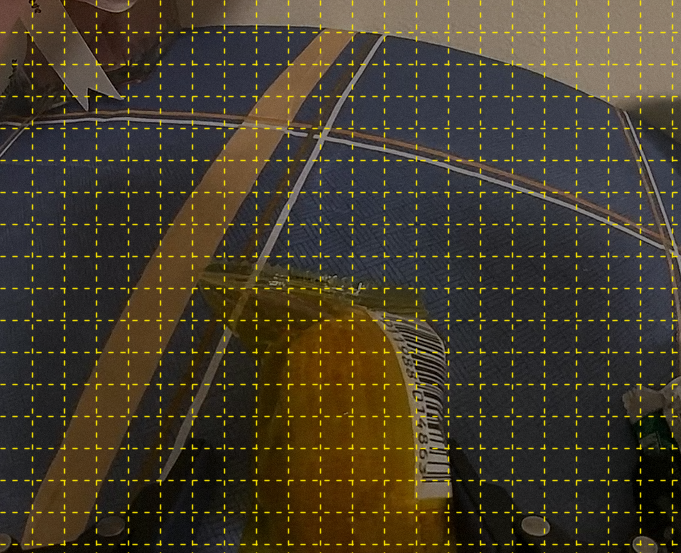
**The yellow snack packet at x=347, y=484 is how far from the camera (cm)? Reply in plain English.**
The depth of the yellow snack packet at x=347, y=484 is 6.9 centimetres.

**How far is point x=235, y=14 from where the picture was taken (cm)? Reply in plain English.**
Point x=235, y=14 is at a depth of 28.7 centimetres.

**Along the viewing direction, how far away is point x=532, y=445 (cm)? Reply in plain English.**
The z-distance from the camera to point x=532, y=445 is 11.6 centimetres.

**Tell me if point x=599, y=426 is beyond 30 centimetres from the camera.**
No.

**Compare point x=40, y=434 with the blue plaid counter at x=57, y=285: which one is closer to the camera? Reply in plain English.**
In the comparison between point x=40, y=434 and the blue plaid counter at x=57, y=285, the closer to the camera is point x=40, y=434.

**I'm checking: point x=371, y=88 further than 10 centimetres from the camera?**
Yes.

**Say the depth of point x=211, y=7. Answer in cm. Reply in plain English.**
Measured from the camera, point x=211, y=7 is 28.3 centimetres away.

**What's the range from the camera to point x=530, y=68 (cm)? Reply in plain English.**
Judging by eye, point x=530, y=68 is 26.4 centimetres from the camera.

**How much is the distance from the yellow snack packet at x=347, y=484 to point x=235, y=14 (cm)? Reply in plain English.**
The distance separating the yellow snack packet at x=347, y=484 and point x=235, y=14 is roughly 35.5 centimetres.

